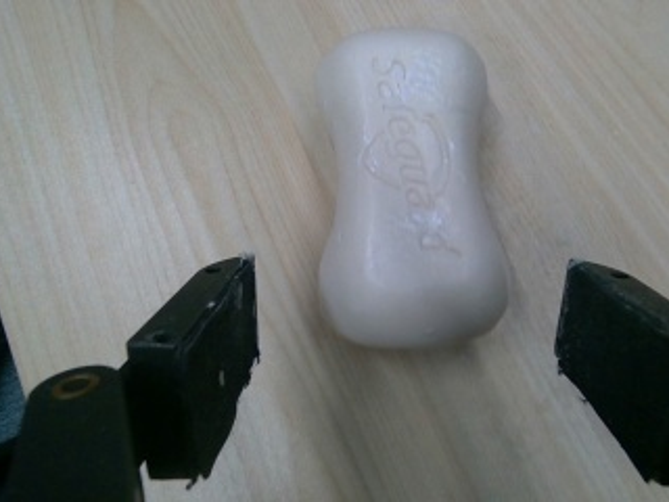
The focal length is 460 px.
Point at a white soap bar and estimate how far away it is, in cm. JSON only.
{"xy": [414, 268], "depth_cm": 11.1}
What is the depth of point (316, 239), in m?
0.143
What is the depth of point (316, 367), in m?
0.135
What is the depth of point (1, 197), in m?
0.146
